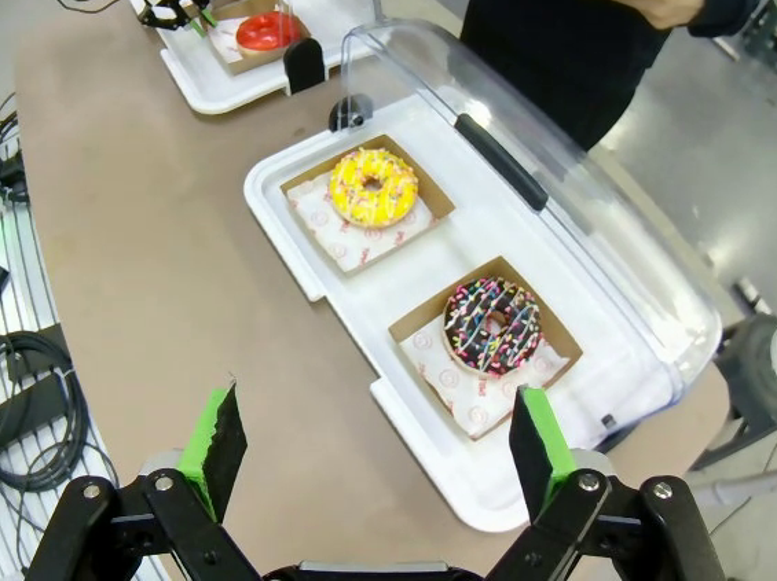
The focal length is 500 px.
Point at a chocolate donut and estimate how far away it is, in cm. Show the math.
Pixel: (493, 316)
Edges: (493, 278), (493, 375)
Size in the image = 375 - 278 = 97 px
Physical size ~ 9.2 cm
Depth = focal length * physical size / size in the image = 500 * 9.2 / 97 = 47.4 cm
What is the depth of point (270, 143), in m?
0.59
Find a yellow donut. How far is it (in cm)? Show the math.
Pixel: (373, 186)
Edges: (329, 186), (417, 191)
Size in the image = sqrt((417 - 329)**2 + (191 - 186)**2) = 88 px
Physical size ~ 9.4 cm
Depth = focal length * physical size / size in the image = 500 * 9.4 / 88 = 53.4 cm
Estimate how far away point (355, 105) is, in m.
0.54
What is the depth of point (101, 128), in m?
0.61
